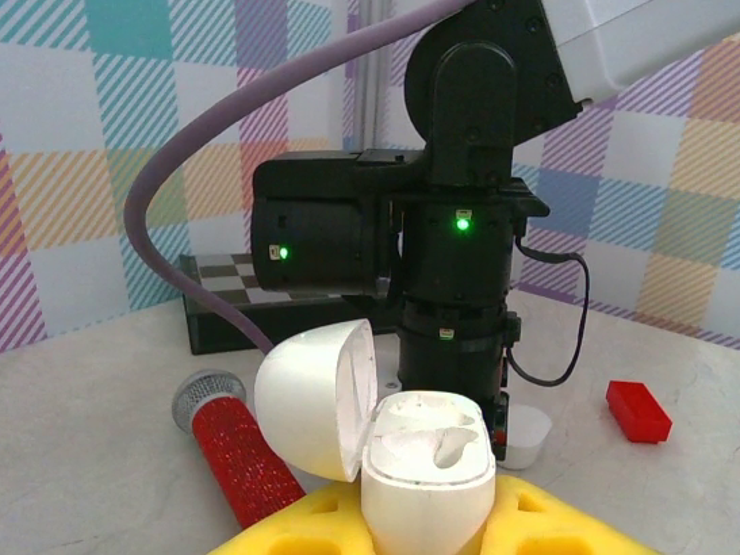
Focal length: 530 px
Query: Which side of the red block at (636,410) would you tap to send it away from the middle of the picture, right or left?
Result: Left.
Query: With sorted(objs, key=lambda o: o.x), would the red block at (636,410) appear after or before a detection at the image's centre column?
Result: After.
